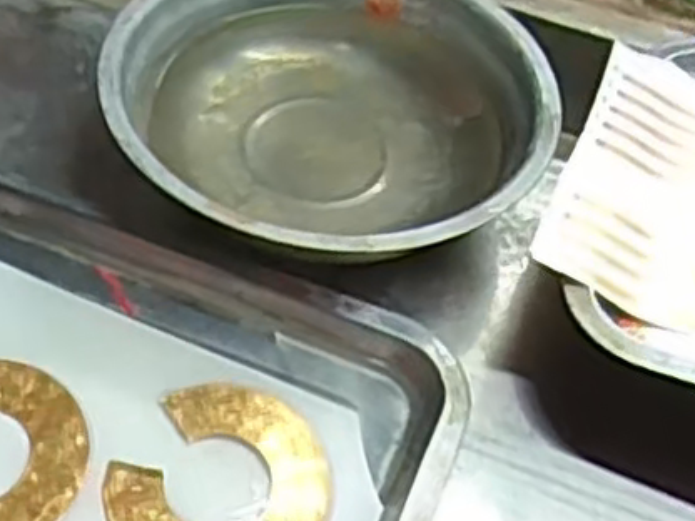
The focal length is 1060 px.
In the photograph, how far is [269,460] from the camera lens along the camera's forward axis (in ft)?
1.332

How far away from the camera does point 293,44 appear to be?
54.1 centimetres

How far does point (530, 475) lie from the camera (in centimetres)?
42.5

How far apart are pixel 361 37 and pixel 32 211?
19.5 centimetres

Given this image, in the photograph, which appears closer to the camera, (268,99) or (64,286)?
(64,286)

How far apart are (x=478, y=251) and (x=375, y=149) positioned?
7.7cm

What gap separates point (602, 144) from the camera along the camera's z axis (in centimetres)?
46.4

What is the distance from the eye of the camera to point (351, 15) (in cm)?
54.8

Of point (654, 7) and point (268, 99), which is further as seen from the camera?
point (654, 7)

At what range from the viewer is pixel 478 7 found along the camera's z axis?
52.7 cm

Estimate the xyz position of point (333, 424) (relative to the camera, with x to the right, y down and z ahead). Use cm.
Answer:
(-0.6, 6.6, 42.0)

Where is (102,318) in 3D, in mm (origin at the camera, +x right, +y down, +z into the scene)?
(-104, 24, 439)

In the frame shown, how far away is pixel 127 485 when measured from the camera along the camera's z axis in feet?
1.285

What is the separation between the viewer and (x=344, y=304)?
44.2 cm

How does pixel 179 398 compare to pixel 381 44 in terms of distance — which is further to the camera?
pixel 381 44

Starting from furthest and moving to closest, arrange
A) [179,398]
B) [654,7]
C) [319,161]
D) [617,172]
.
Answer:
[654,7], [319,161], [617,172], [179,398]

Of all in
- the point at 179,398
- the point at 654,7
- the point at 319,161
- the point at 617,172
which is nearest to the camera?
the point at 179,398

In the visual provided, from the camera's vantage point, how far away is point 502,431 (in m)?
0.439

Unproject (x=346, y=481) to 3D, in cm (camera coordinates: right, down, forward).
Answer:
(-0.1, 8.5, 40.5)

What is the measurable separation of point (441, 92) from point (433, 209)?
79mm

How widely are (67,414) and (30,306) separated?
0.185 ft

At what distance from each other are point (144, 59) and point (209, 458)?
199 mm

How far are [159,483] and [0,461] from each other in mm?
62
